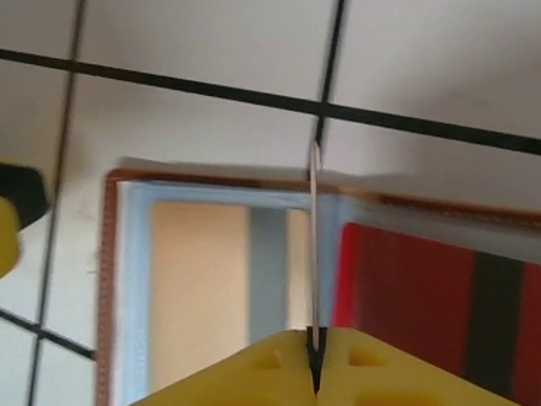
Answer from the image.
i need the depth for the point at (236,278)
around 168 mm
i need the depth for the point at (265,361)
around 82 mm
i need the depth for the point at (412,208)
around 150 mm
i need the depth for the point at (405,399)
around 72 mm
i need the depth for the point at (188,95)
around 184 mm
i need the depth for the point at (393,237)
around 149 mm
